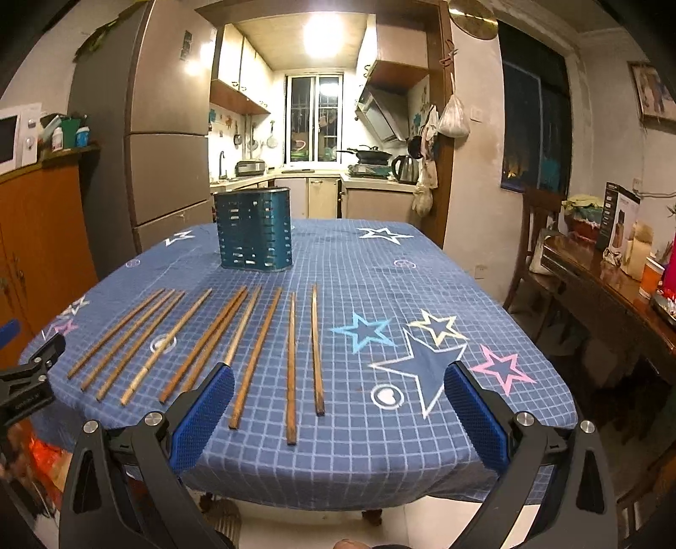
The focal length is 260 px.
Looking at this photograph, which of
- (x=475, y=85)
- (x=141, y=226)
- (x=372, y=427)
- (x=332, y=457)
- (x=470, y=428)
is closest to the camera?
(x=470, y=428)

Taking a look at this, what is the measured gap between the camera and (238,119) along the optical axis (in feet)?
8.566

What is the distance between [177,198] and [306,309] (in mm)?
977

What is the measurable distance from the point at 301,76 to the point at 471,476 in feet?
13.167

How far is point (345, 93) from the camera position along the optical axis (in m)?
2.808

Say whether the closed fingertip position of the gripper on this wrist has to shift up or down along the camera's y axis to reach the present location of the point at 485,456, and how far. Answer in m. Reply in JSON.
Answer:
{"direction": "down", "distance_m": 0.020}

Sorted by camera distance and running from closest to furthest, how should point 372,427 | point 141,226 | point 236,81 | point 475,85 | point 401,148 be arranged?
1. point 372,427
2. point 141,226
3. point 475,85
4. point 236,81
5. point 401,148

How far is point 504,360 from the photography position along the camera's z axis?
0.237 meters

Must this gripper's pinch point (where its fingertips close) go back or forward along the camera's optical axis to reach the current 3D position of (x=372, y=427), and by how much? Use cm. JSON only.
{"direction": "forward", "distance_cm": 4.9}

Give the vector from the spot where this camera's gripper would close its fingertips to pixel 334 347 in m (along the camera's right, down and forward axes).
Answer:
(-0.003, 0.026, 0.138)

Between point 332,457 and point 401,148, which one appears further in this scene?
point 401,148

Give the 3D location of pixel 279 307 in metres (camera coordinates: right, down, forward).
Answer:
(-0.076, 0.026, 0.340)

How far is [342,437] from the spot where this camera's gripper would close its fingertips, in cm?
8.5

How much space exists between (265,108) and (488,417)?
11.333 ft

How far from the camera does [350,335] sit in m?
0.287

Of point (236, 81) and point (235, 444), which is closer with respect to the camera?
point (235, 444)

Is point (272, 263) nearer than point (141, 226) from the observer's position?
Yes

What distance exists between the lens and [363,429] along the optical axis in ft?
0.581

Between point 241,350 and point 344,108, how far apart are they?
366.3 cm

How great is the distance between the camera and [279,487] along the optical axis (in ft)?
0.473

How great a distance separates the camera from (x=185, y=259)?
19.92 inches

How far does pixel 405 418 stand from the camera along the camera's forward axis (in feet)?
0.607

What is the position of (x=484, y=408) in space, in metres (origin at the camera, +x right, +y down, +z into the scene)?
(0.051, 0.041, 0.072)

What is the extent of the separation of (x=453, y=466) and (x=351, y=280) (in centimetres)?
31.3

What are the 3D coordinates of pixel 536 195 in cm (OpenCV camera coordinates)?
(133.0, -61.6, 126.9)

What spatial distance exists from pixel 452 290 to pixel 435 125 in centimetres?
127.3

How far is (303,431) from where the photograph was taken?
0.175m
